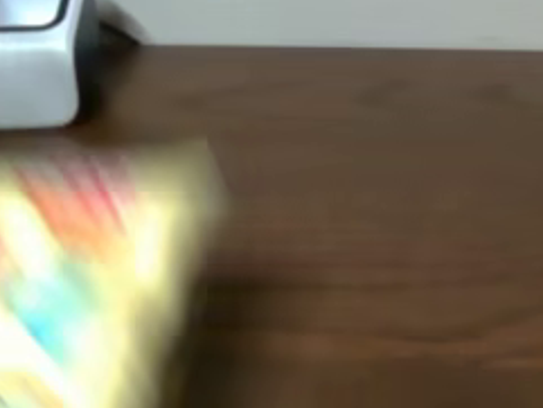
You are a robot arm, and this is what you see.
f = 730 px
Less than 30 cm from the camera: is that where the spot at pixel column 535, row 75 is? Answer: no
Which one is farther, camera-wise: the spot at pixel column 273, row 179 or the spot at pixel column 361, row 348? Answer: spot at pixel column 273, row 179
Need depth of the spot at pixel column 460, row 5 from the camera. (in centimetres) Leave out the unit. Answer: 55.4
